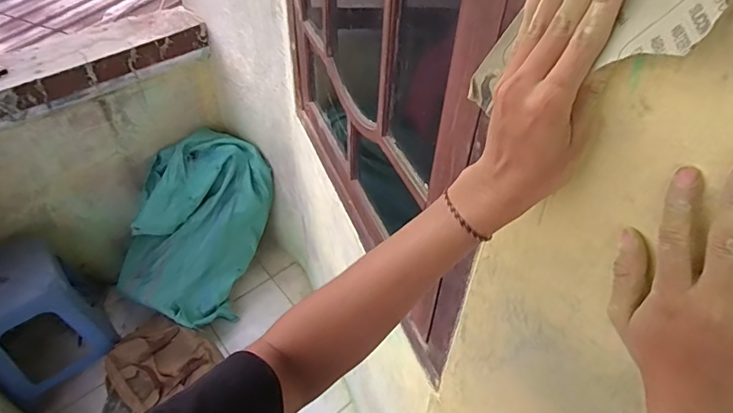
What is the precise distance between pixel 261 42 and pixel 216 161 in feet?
1.617

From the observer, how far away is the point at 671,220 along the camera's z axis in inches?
11.75

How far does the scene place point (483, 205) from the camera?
0.344 m

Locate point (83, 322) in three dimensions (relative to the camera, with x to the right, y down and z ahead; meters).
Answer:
(-0.940, 0.384, 1.478)

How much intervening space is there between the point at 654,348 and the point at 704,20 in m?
0.211

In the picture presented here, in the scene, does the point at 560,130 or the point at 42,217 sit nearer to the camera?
the point at 560,130

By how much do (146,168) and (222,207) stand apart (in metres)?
0.328

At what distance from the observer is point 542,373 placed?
509mm

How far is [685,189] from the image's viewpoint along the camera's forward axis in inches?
11.41

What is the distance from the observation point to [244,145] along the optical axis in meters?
1.625

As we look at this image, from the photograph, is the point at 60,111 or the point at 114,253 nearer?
the point at 60,111

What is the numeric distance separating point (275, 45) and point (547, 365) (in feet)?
3.395

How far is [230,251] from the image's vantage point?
5.559 feet

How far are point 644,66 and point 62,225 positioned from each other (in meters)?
1.795

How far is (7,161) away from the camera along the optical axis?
1334 millimetres

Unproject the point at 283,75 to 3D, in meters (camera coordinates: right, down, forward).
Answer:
(-0.232, -0.364, 1.272)

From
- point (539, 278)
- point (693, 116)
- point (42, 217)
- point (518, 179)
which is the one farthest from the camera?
point (42, 217)

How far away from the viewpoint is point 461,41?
437 millimetres

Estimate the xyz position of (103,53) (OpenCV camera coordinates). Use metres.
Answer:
(-0.790, -0.458, 1.335)

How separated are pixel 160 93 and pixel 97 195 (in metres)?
0.440

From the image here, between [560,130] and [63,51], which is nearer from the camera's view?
[560,130]

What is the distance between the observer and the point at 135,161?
5.434 ft

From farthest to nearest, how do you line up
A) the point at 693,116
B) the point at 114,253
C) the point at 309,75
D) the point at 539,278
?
the point at 114,253, the point at 309,75, the point at 539,278, the point at 693,116
